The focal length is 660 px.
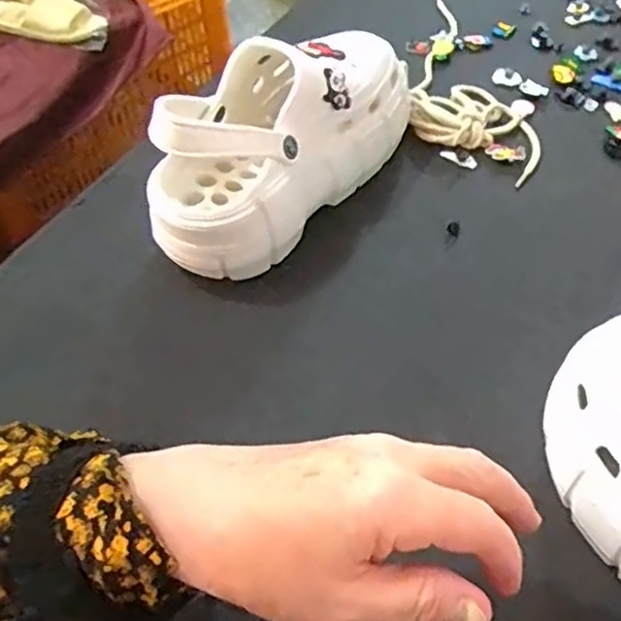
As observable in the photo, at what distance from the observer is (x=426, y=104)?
1.906 ft

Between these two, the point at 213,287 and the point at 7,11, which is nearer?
the point at 213,287

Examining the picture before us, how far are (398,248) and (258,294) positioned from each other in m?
0.110

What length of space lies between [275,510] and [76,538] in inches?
2.87

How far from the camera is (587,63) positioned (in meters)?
0.646

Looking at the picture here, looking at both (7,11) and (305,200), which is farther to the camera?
(7,11)

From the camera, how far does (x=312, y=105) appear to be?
0.463 meters

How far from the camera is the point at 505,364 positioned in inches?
17.93

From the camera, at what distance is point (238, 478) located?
0.815 feet

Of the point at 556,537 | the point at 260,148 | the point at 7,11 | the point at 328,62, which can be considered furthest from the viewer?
the point at 7,11

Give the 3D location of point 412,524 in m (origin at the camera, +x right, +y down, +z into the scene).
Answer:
(0.036, 0.073, 0.230)

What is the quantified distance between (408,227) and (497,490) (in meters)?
0.278

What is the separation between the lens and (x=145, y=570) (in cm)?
24.1

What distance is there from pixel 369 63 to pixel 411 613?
40.3 cm

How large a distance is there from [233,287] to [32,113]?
3.616 feet

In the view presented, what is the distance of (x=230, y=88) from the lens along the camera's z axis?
0.475 meters

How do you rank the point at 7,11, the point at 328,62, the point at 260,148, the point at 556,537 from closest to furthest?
the point at 556,537, the point at 260,148, the point at 328,62, the point at 7,11

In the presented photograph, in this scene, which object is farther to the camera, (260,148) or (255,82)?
(255,82)

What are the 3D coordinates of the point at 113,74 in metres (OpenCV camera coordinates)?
(-0.420, -0.508, 1.438)

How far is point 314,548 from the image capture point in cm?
22.4

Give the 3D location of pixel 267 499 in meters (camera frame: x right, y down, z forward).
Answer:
(-0.014, 0.064, 0.235)

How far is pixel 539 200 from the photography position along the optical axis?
1.751ft

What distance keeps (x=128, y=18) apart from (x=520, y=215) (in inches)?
46.43
